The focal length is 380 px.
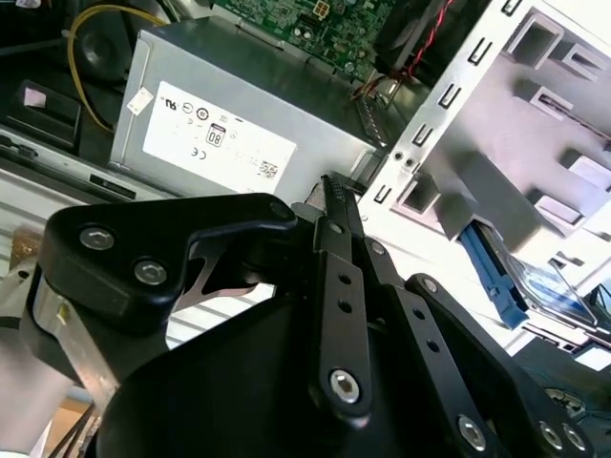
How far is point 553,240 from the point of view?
0.248 meters

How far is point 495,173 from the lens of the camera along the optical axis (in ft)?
1.066

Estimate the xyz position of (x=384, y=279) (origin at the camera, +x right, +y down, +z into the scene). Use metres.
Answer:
(0.024, 0.016, 0.113)

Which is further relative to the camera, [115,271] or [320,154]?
[320,154]

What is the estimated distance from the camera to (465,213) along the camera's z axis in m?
0.366

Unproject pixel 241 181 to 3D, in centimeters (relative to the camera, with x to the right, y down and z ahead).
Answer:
(-3.7, -2.6, 22.2)

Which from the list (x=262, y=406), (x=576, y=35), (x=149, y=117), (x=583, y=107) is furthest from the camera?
(x=583, y=107)

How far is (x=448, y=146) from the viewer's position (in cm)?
36.0

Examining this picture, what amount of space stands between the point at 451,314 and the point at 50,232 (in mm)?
103

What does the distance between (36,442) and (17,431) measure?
29mm

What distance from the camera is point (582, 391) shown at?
181.8 centimetres

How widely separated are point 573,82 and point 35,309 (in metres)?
0.402

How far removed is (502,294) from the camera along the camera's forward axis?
28.6 centimetres

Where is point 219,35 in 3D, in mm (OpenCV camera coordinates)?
(-58, -129, 254)

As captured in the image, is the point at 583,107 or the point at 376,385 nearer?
the point at 376,385

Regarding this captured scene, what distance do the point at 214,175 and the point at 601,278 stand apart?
47.1cm

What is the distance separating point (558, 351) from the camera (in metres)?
1.665

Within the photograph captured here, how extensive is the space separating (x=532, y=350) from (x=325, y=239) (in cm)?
194.7

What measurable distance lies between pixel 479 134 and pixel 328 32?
0.167m

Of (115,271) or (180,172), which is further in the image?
(180,172)

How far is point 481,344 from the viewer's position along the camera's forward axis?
0.100 metres

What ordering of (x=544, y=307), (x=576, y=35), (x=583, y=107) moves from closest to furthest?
(x=544, y=307) → (x=576, y=35) → (x=583, y=107)

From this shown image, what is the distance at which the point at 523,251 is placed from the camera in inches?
9.99
